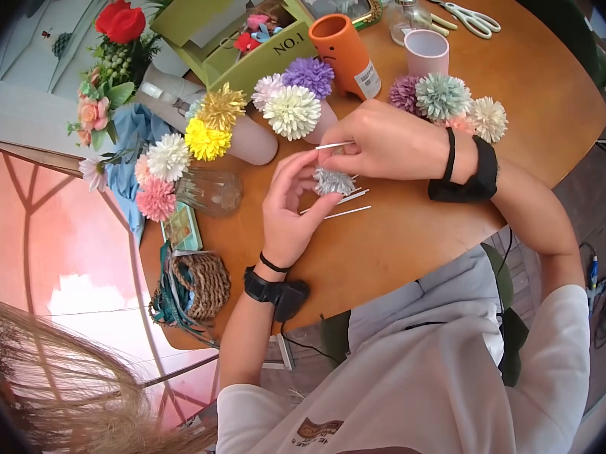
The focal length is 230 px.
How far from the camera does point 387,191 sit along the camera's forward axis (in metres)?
0.300

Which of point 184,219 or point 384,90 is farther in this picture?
point 184,219

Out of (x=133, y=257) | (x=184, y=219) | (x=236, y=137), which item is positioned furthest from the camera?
(x=133, y=257)

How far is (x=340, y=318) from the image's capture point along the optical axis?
0.616m

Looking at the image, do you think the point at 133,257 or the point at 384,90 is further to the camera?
the point at 133,257

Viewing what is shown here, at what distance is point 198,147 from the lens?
0.263 meters

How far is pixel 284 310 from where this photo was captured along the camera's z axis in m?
0.322

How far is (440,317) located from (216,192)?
0.534m

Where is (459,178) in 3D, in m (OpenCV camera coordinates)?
(0.142, -0.043, 0.172)

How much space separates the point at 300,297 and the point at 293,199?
0.440 feet

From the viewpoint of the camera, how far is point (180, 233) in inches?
17.84

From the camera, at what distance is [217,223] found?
42.9 cm

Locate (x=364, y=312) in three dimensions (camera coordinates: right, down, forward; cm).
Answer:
(15.4, 21.7, 54.9)

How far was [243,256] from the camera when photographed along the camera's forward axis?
40.3 cm

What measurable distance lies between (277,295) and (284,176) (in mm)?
167

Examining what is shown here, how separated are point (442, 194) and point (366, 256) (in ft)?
0.441

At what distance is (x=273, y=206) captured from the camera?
27.1 centimetres

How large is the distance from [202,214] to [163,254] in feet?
0.380

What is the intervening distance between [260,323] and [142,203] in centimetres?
24.1

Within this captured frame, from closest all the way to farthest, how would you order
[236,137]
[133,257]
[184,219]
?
[236,137], [184,219], [133,257]

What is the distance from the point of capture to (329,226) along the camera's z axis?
33.4cm

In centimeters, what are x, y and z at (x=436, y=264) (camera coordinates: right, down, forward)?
(17.6, 5.0, 26.9)
